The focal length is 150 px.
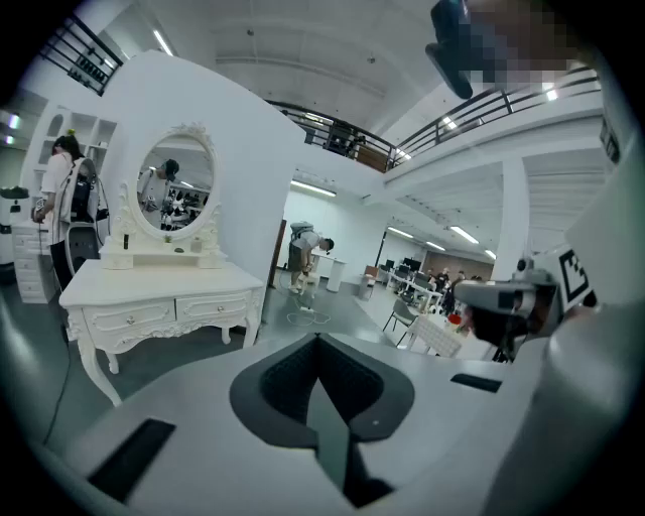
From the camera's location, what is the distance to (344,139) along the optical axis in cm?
272.5

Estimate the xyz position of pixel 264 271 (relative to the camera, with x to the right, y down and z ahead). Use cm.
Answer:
(-49.9, 11.9, 132.0)

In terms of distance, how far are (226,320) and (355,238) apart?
3.99m

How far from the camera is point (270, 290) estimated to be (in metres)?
2.69

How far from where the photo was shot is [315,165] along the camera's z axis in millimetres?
2737

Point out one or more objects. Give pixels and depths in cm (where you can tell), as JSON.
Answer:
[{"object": "oval mirror", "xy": [174, 187]}, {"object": "person", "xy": [306, 250], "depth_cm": 261.0}, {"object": "white dressing table", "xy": [162, 303]}]

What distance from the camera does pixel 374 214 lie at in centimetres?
433.7

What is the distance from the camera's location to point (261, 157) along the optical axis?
1.09 meters

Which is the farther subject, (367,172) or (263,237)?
(367,172)

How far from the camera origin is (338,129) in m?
2.67

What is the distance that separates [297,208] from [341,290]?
2.46 metres

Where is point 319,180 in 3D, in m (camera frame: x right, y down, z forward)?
(-0.004, -1.930, 3.540)

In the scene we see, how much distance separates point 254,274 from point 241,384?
1.34 metres

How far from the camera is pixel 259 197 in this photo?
1.16 meters

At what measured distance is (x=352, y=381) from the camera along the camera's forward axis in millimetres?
70

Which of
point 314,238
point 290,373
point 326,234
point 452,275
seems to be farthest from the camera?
point 452,275

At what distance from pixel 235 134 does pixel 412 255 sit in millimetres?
6485

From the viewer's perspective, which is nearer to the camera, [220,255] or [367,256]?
[220,255]
